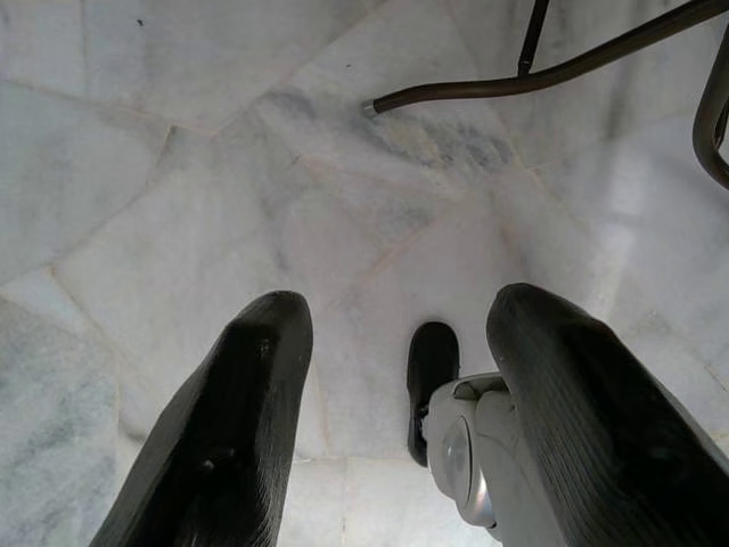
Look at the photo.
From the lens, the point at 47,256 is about 68.2 cm away.
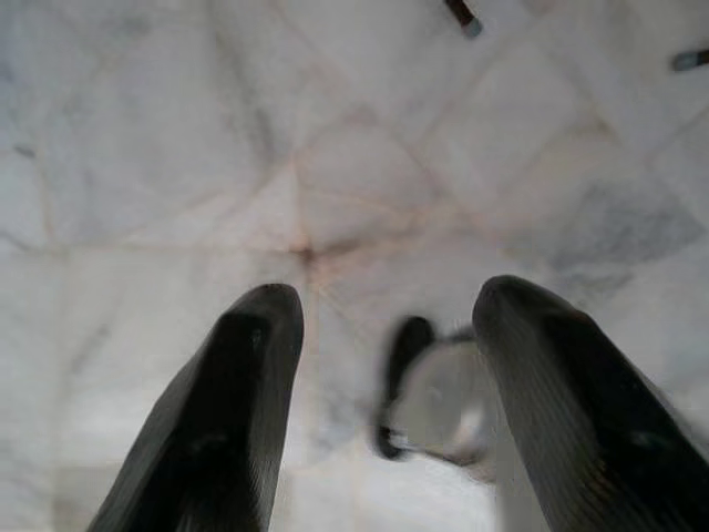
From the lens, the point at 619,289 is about 65.9 cm away.
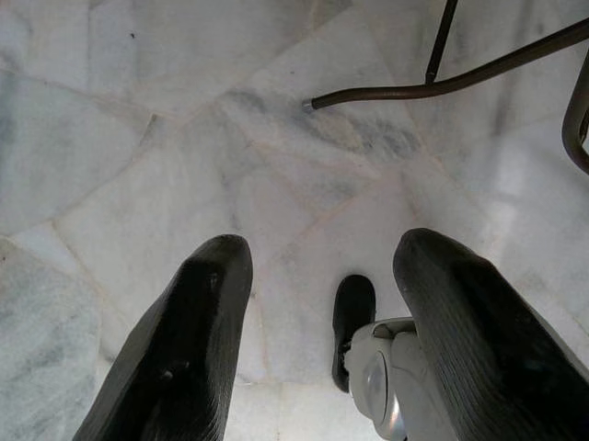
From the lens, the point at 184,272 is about 7.3 cm away.
